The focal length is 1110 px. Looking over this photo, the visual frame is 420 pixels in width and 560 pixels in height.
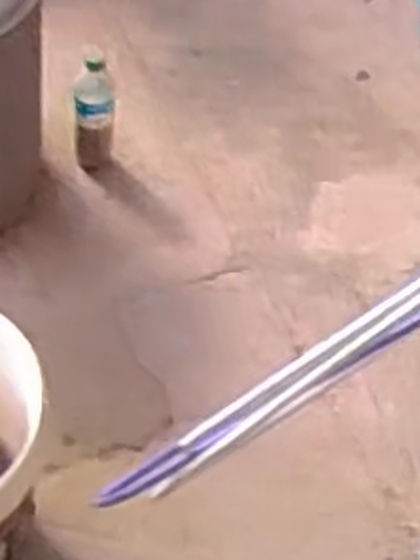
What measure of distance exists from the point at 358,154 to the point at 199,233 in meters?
0.344

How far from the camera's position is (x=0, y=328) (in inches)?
49.81

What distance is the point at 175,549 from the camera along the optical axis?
1.454 metres

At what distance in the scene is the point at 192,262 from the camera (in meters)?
1.796

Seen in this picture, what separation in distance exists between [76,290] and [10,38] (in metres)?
0.418

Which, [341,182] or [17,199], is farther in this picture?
[341,182]

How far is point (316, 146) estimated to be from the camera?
1.948 m

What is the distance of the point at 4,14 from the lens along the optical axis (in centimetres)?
158.9

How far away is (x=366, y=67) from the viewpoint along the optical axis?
2.113 metres

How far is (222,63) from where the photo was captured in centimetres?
202.2

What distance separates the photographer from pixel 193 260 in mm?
1798

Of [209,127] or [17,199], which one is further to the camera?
[209,127]

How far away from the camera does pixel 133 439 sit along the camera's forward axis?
1589 millimetres

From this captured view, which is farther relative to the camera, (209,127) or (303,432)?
(209,127)

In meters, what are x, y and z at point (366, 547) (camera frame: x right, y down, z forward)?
(0.220, 0.378, 1.561)

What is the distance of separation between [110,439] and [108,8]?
0.907 metres

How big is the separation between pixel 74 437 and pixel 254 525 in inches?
11.79

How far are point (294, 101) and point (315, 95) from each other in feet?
0.142

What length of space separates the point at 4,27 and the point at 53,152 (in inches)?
14.99

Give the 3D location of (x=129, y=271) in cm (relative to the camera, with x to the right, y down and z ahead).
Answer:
(-13.0, -1.3, 178.2)

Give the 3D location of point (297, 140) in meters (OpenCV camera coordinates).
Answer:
(0.150, -0.239, 1.941)
